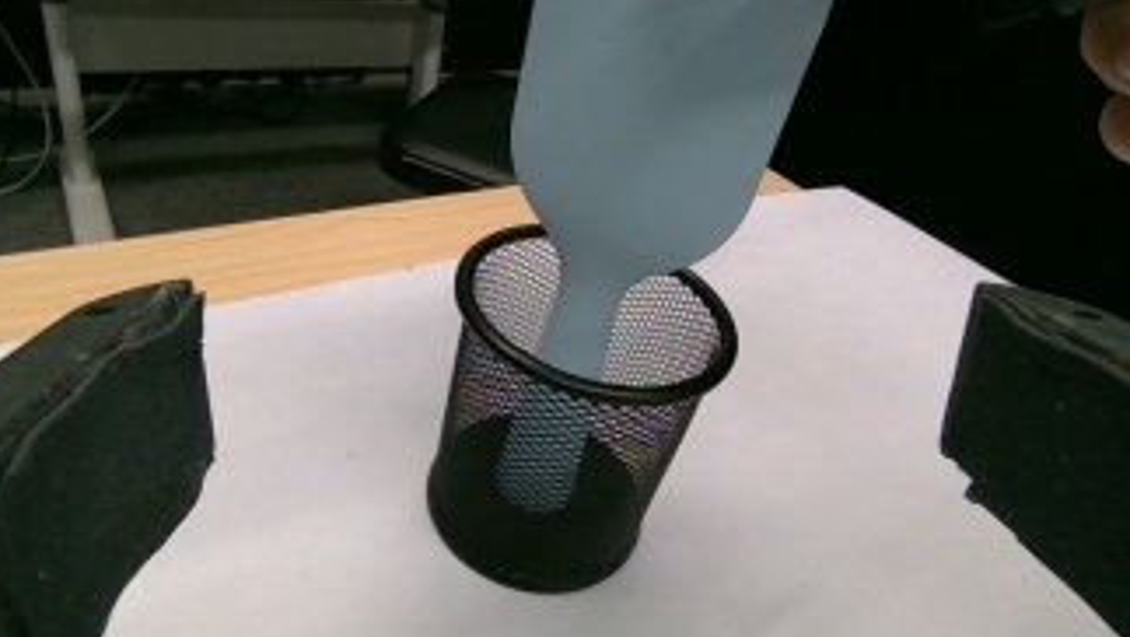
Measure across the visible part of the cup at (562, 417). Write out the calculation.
Physical size: about 7.4 cm
Edge pixels: (452, 384), (676, 452)
Size in pixels = sqrt((676 - 452)^2 + (452 - 384)^2) = 234 px
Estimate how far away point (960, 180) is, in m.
0.719
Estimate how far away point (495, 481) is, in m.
0.243
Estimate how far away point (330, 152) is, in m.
1.888
